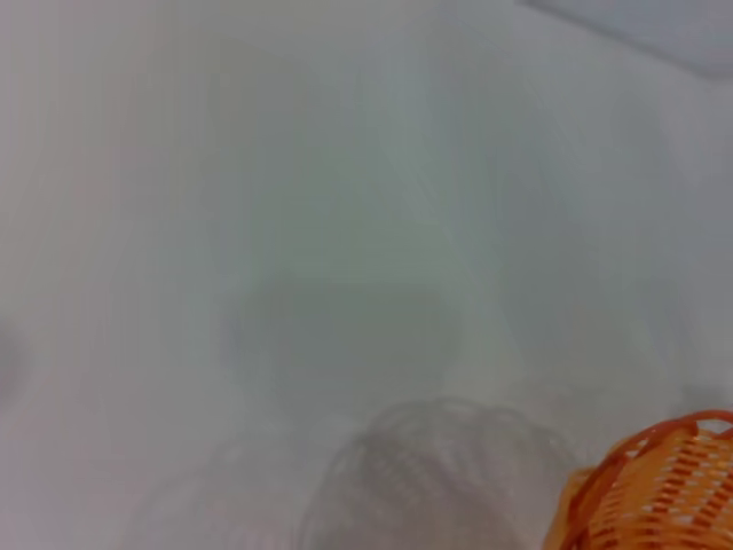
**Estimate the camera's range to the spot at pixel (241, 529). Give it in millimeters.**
It's 222 mm away.

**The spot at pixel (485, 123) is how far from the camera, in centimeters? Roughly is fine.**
Depth: 40 cm.

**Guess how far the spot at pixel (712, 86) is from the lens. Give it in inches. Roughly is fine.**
Estimated at 25 in.

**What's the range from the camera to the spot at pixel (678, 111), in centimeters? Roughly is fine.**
The spot at pixel (678, 111) sits about 57 cm away.

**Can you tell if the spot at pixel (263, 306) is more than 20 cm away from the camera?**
yes

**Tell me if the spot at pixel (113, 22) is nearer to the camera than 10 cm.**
no

